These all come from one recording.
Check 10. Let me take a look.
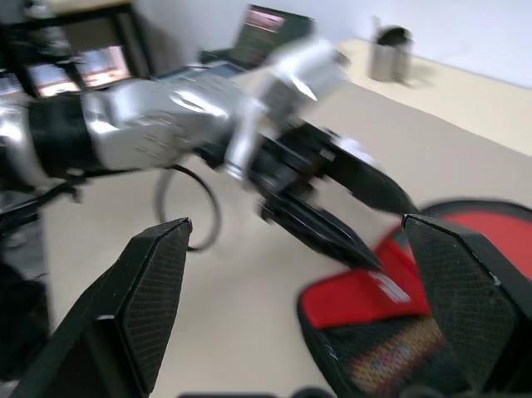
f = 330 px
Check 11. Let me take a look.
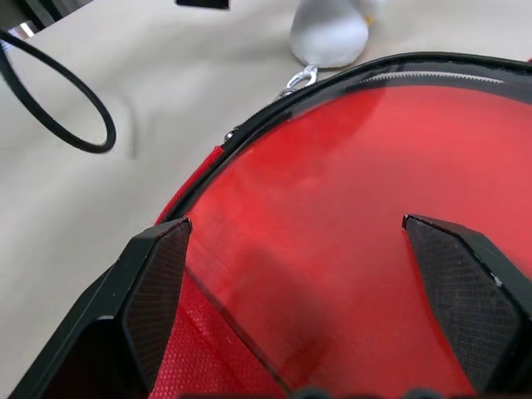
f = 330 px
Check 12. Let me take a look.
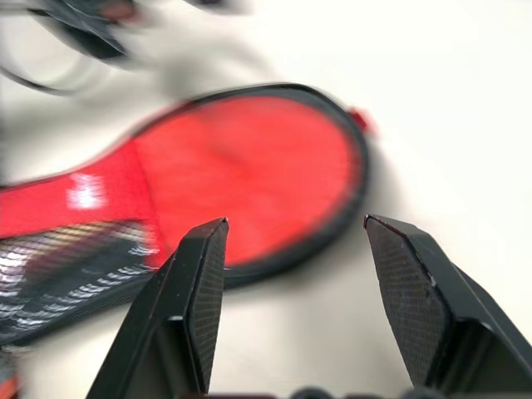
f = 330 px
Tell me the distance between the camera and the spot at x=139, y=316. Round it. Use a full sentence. The z-distance from the camera to the spot at x=139, y=316 is 0.06 m.
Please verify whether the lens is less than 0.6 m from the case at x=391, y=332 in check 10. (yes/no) Yes.
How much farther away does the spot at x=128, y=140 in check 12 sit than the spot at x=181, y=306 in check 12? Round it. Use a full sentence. Taking the spot at x=181, y=306 in check 12 as the reference, the spot at x=128, y=140 in check 12 is farther away by 0.19 m.
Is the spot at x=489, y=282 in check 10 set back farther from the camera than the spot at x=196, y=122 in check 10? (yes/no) No.
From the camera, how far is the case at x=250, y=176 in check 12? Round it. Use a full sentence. The depth at the case at x=250, y=176 in check 12 is 0.22 m.
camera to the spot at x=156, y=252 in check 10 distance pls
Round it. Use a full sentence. The camera sees the spot at x=156, y=252 in check 10 at a depth of 0.08 m.
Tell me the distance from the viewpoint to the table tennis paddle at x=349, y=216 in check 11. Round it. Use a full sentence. Along the camera's viewing axis, the table tennis paddle at x=349, y=216 in check 11 is 0.11 m out.
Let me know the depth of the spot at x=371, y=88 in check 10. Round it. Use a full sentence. The distance between the lens and the spot at x=371, y=88 in check 10 is 0.62 m.
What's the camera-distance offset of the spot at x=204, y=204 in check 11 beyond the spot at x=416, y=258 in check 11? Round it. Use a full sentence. Compared with the spot at x=416, y=258 in check 11, the spot at x=204, y=204 in check 11 is farther from the lens by 0.04 m.
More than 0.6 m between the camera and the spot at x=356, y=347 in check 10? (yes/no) No.
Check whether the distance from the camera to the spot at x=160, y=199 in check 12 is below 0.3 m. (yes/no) Yes.
